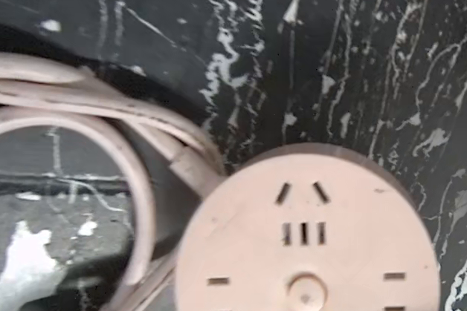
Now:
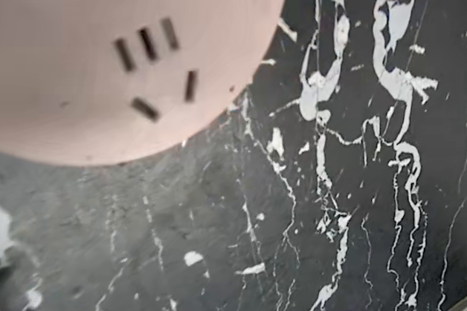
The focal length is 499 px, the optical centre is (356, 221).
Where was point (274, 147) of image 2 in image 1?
out of view
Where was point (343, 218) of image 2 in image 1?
out of view
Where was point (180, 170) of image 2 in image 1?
out of view
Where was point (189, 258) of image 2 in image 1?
out of view
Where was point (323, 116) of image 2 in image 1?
out of view
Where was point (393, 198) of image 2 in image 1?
out of view
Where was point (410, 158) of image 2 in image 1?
out of view
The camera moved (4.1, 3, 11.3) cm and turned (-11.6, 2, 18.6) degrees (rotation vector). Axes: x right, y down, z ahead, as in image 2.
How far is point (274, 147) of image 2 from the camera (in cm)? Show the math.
Same point in image 1: out of view, so can't triangulate
Estimated depth ≈ 19.5 cm
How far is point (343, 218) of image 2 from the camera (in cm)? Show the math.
Same point in image 1: out of view, so can't triangulate
Estimated depth ≈ 23.7 cm
